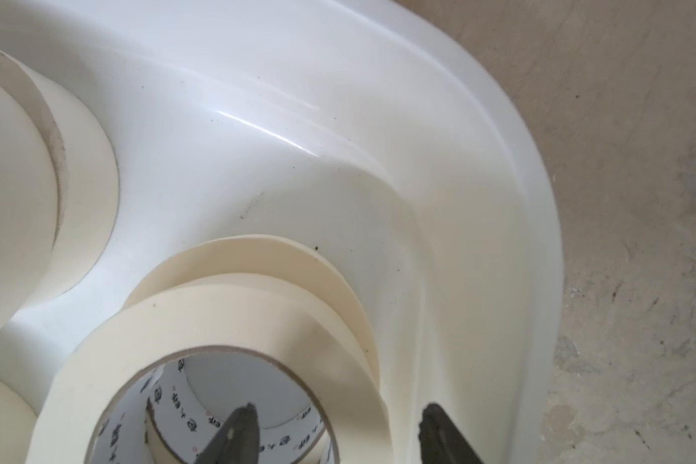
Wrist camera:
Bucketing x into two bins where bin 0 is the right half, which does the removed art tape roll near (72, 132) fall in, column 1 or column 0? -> column 1
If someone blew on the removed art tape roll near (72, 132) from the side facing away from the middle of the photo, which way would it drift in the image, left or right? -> right
